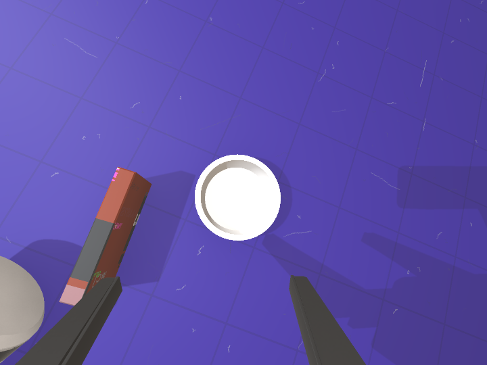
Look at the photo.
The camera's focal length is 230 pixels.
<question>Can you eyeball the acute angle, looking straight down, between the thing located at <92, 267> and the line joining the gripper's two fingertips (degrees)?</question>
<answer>74</answer>
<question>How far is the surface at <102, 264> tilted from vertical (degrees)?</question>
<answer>0</answer>
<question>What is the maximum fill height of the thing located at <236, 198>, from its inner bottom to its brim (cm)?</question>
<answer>1.3</answer>
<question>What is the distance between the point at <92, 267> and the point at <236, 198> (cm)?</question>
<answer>10.6</answer>
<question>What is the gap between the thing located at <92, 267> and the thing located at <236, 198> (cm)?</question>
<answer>3.6</answer>
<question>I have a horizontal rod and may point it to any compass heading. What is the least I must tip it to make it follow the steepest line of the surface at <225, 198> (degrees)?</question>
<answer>0</answer>
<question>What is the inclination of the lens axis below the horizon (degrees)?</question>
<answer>76</answer>
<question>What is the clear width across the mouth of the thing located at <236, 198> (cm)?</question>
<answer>5.8</answer>
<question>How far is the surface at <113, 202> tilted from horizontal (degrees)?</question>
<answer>0</answer>
